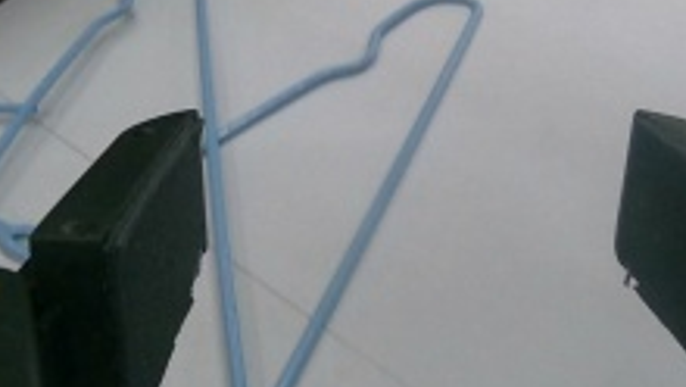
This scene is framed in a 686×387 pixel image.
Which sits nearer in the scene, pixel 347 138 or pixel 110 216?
pixel 110 216

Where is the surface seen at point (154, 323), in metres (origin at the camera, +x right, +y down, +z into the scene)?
(-0.022, 0.015, 0.080)

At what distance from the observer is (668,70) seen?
11.25 inches

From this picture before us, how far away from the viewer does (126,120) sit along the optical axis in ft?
0.936

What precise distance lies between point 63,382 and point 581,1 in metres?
0.310

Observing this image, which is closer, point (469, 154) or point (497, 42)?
point (469, 154)

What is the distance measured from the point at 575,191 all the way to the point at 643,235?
0.158 m

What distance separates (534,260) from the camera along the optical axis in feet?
0.751

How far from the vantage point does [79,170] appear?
268mm

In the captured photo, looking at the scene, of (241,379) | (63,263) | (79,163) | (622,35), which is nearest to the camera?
(63,263)

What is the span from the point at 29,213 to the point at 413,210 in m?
0.142

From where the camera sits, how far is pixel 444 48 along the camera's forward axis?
0.999 feet

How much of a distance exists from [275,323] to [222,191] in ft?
0.198

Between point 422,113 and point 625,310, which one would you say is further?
point 422,113

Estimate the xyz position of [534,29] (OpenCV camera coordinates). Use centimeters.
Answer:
(9.0, -7.6, 31.0)

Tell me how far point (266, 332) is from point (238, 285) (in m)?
0.020

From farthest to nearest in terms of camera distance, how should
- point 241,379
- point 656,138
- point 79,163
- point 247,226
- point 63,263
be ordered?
point 79,163 → point 247,226 → point 241,379 → point 656,138 → point 63,263

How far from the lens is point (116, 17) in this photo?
0.322m

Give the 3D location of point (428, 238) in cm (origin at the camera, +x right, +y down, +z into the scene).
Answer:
(3.0, 1.5, 23.7)

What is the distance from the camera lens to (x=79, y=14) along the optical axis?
0.339 meters

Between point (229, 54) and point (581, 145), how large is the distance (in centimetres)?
16.0

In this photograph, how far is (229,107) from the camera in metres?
0.287

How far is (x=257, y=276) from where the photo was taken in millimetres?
231
